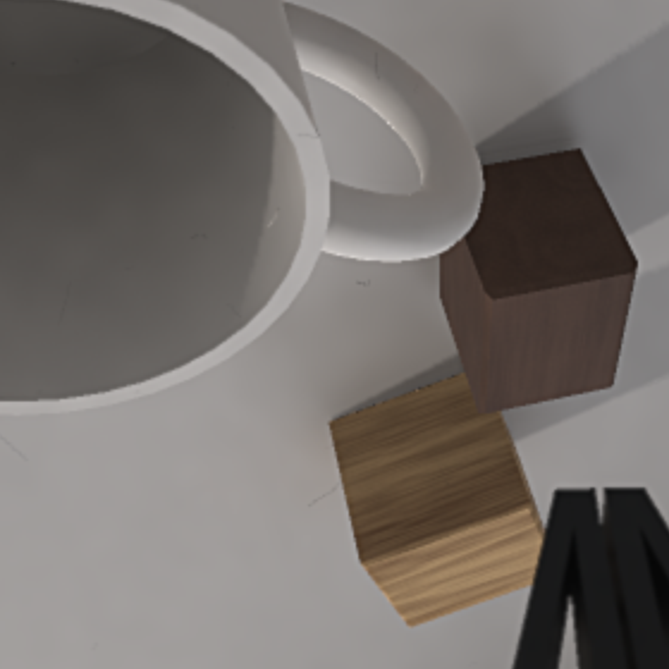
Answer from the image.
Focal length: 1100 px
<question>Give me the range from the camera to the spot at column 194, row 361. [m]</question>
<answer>0.155 metres from the camera.</answer>
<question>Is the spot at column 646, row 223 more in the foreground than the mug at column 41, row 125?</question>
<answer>no</answer>
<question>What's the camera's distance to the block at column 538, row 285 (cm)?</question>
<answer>Close to 21.9 centimetres.</answer>
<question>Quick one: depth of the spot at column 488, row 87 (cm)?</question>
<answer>The depth is 22.6 centimetres.</answer>
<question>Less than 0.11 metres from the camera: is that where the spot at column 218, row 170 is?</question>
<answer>no</answer>
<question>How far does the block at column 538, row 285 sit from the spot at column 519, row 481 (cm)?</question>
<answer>My estimate is 7.5 centimetres.</answer>
